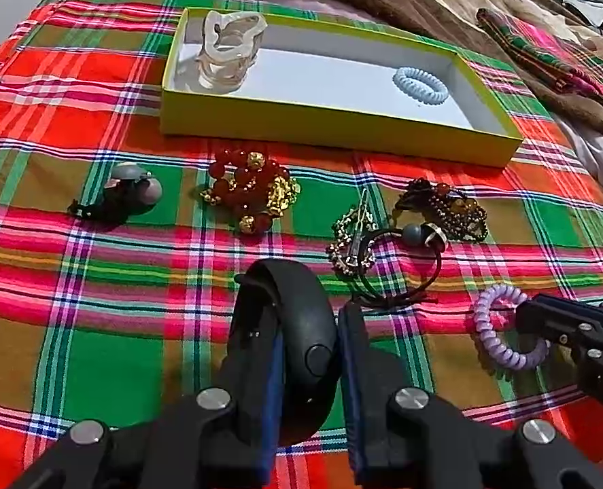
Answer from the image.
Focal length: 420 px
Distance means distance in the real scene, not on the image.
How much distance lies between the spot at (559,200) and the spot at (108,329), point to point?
34.6cm.
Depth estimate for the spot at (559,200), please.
31.1cm.
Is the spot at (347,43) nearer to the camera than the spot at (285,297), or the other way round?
The spot at (285,297).
